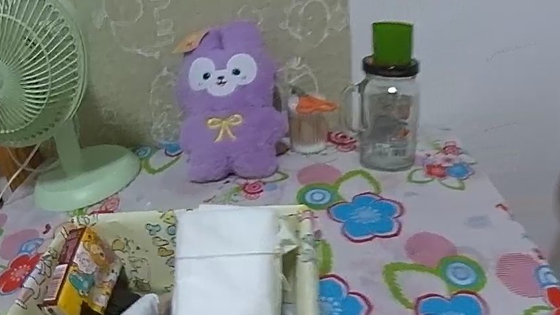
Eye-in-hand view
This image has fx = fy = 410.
**Which is nearest the camera out of the purple plush and the green desk fan?**
green desk fan

**From this photo, how wide is the purple plush, in centimetres? Leave out the unit.**
12.3

**What's the z-distance of the white cloth from the camera, in centimetres? Leave out the unit.**
26.2

**Compute the norm of the vector from the green desk fan located at [8, 42] to the white cloth located at [226, 273]. In centimetres, please. Leave out the unit.**
34.3

